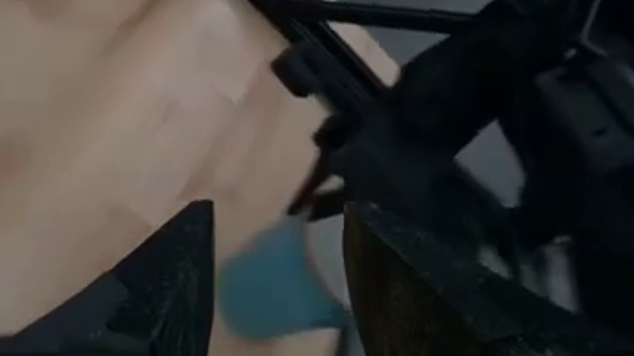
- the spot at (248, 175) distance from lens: 22.3 inches
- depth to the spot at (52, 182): 15.9 inches
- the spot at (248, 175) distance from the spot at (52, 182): 8.1 inches
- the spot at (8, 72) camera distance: 16.1 inches
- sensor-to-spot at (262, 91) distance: 25.3 inches
